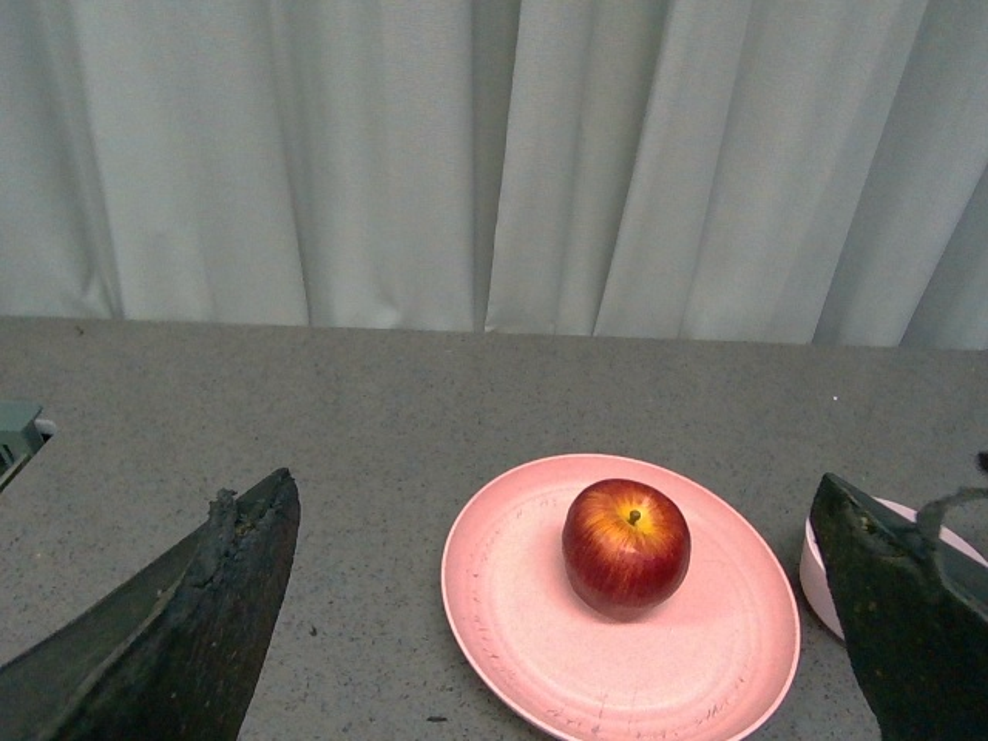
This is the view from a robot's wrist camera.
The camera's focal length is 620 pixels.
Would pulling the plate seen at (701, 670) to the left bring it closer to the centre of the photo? yes
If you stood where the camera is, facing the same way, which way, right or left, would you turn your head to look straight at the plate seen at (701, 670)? right
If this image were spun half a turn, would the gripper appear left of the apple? no
